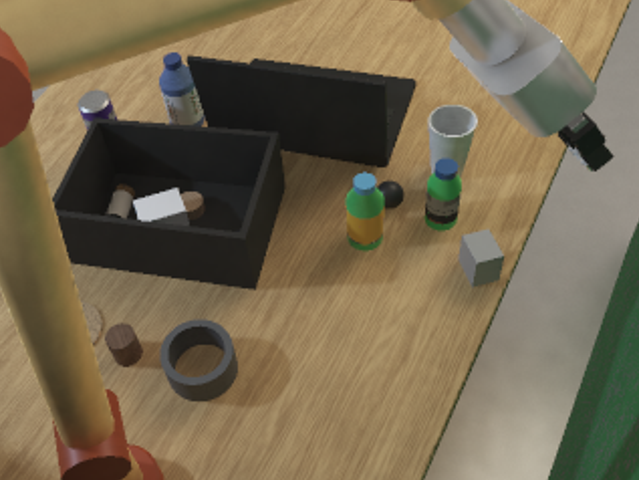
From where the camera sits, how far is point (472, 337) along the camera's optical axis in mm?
1040

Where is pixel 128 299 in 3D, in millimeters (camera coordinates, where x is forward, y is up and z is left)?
(1099, -88, 282)

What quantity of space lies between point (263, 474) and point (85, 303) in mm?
371

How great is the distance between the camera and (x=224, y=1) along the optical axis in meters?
0.463

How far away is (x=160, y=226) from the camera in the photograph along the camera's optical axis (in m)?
1.025

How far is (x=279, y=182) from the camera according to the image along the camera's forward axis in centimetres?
116.8

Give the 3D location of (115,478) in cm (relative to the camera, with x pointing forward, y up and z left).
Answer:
(79.6, -25.5, 21.7)

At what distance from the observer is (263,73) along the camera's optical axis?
111.1 cm

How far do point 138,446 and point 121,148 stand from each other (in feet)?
1.636

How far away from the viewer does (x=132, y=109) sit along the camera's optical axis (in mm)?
1354

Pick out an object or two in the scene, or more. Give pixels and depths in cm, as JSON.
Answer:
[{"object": "cylinder", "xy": [123, 345], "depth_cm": 99.5}, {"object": "block", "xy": [480, 257], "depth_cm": 104.9}, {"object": "box", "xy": [162, 208], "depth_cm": 112.3}, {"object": "bottle", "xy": [180, 93], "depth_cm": 123.9}]

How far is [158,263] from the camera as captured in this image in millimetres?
1095

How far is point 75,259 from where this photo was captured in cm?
113.2
